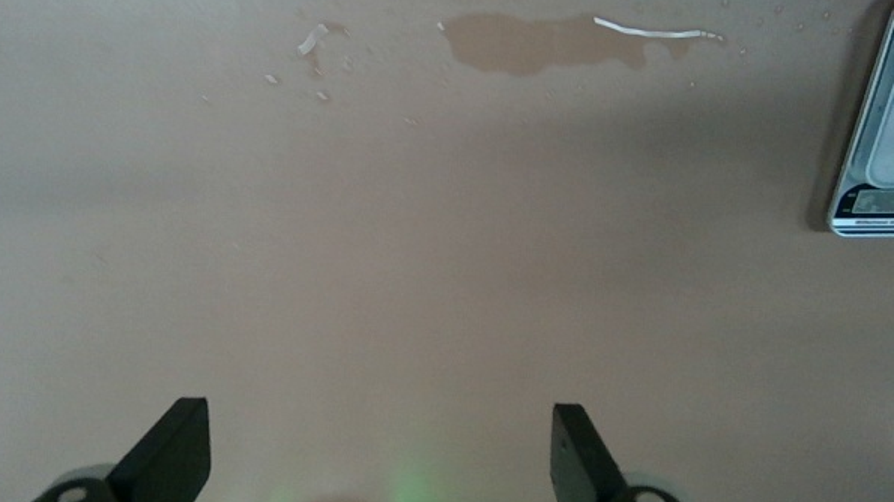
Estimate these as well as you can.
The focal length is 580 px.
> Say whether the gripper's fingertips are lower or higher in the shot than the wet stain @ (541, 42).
lower
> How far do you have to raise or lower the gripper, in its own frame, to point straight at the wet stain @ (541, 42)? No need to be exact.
up: 0.17 metres
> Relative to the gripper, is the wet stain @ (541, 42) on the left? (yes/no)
no
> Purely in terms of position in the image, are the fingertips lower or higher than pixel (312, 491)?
higher
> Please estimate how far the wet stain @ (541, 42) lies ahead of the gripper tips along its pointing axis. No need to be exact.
0.31 metres
